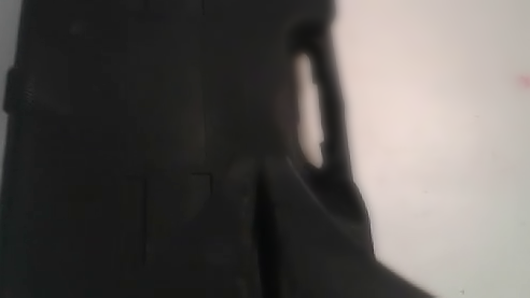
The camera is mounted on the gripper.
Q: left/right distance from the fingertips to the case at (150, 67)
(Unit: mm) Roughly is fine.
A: Left by 65 mm.
